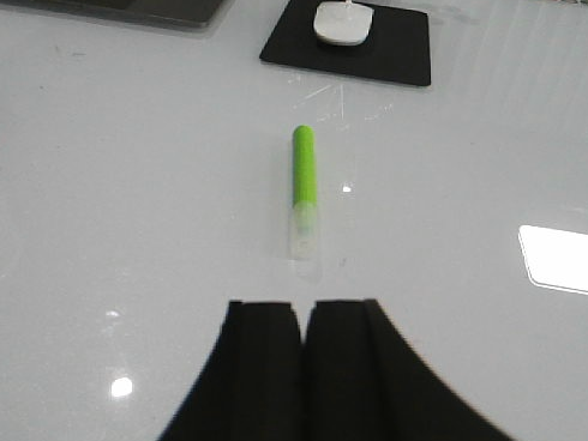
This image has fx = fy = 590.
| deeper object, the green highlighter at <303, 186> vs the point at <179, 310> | The green highlighter at <303, 186> |
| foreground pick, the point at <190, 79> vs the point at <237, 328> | The point at <237, 328> |
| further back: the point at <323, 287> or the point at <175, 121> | The point at <175, 121> |
